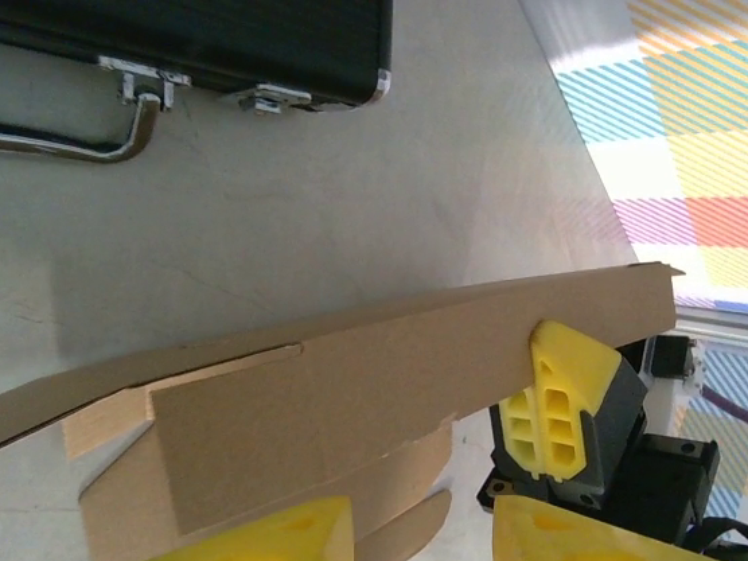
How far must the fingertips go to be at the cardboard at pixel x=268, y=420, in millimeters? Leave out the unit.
64
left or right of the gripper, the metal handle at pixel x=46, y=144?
left
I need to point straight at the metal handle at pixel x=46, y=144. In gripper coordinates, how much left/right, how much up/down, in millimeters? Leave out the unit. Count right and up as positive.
-147, 46
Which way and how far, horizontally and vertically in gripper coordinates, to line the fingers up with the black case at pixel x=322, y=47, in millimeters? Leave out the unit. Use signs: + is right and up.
-42, 80
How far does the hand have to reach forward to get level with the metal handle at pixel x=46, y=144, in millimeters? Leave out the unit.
147
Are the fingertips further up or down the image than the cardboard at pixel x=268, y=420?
down
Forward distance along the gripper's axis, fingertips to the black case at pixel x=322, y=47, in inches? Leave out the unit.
7
